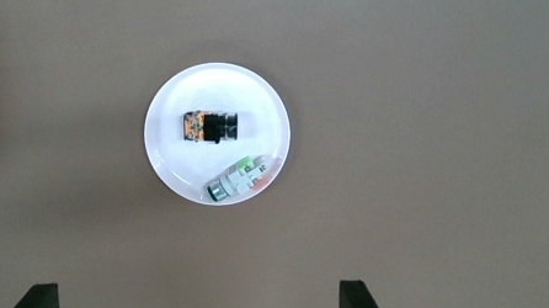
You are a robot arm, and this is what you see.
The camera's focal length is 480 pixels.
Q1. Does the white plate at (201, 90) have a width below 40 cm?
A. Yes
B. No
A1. A.

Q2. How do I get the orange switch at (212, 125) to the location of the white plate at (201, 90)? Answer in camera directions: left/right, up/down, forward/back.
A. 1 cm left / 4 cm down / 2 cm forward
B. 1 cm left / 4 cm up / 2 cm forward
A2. B.

